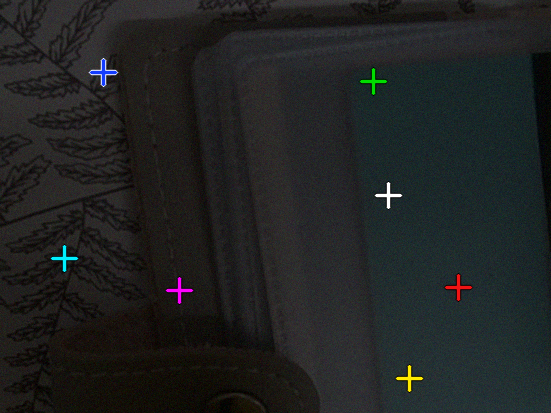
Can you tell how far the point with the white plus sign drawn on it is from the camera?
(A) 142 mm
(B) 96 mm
B
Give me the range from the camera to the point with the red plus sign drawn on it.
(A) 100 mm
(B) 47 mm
A
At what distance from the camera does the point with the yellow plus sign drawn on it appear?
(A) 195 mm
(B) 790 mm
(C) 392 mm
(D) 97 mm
D
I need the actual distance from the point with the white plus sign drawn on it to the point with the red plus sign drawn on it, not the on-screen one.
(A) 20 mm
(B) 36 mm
A
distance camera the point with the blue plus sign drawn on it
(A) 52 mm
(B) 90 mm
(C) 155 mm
B
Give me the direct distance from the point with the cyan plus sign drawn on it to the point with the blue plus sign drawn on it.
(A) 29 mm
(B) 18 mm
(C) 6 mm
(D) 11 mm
A
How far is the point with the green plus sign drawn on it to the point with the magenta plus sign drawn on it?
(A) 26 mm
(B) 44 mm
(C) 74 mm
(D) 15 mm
B
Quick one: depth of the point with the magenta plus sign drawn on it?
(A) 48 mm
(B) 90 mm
B
